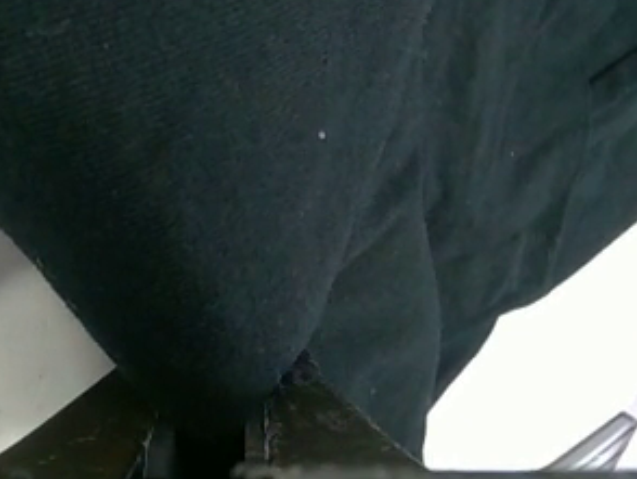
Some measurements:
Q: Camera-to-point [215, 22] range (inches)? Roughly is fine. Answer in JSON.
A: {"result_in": 4}
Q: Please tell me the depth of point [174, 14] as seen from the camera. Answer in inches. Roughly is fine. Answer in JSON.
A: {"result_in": 3}
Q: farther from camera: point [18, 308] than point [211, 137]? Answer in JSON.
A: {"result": true}
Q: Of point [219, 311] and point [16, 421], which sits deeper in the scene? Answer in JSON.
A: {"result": "point [16, 421]"}
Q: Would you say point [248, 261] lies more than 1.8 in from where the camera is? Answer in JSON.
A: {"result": true}
